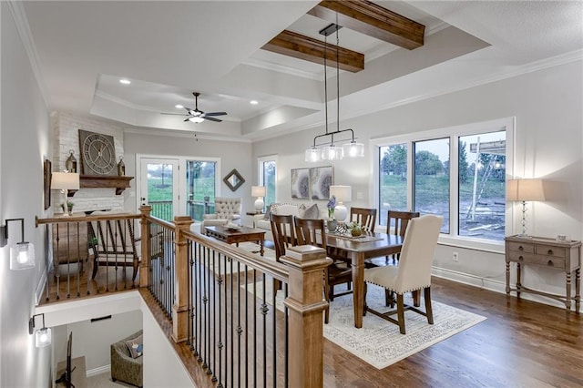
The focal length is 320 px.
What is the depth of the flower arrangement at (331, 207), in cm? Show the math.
Edges: (333, 195), (329, 218)
Actual span ≈ 31.2 cm
Span in pixels = √((333 − 329)² + (218 − 195)²) = 23 px
Distance = focal length × actual span / span in pixels = 320 × 31.2 / 23 = 434.1 cm
